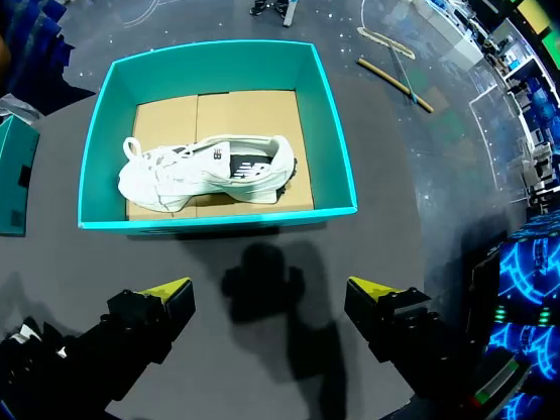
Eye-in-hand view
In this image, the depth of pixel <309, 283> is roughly 369 mm.
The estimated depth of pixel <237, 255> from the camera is 355 mm.
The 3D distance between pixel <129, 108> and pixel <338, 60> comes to 1626 mm.
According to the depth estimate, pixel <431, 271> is 1329 mm from the camera.
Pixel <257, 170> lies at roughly 331 mm from the camera.
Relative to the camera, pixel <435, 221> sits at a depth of 1407 mm.
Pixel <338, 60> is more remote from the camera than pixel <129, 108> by 1036 mm.
